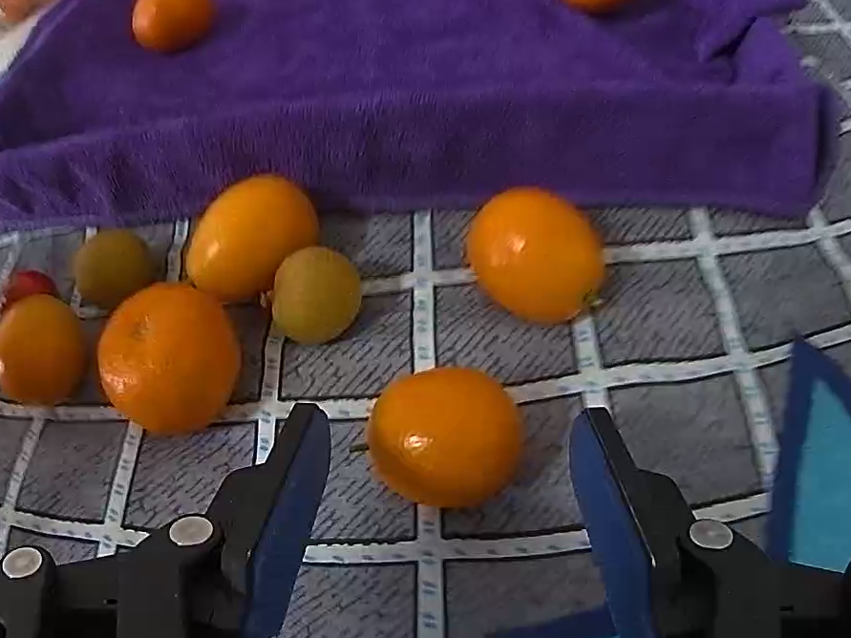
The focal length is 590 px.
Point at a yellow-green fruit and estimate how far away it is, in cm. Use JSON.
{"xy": [317, 289], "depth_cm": 14.9}
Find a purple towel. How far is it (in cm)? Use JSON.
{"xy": [391, 53], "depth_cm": 22.6}
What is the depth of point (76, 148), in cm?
17.1
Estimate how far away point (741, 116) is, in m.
0.15
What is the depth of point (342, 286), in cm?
15.1
